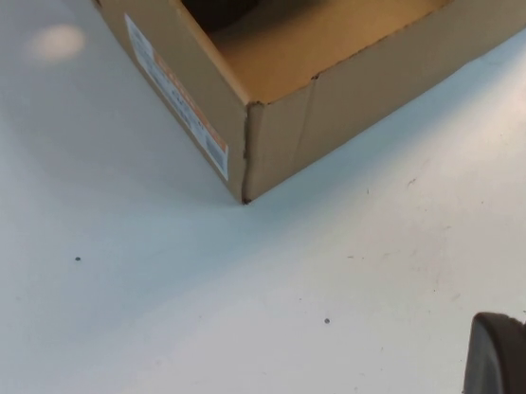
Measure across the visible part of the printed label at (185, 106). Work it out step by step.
Real size ≈ 10.3 cm
Opposite edges: (128, 30), (228, 164)
Apparent size = sqrt((228 - 128)^2 + (164 - 30)^2) = 167 px
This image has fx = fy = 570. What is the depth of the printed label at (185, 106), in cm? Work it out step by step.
Depth = focal length * real size / apparent size = 570 * 10.3 / 167 = 35.2 cm
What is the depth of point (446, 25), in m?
0.32
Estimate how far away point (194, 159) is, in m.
0.38
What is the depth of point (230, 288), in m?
0.36
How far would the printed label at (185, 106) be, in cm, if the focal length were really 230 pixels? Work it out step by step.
Depth = focal length * real size / apparent size = 230 * 10.3 / 167 = 14.2 cm
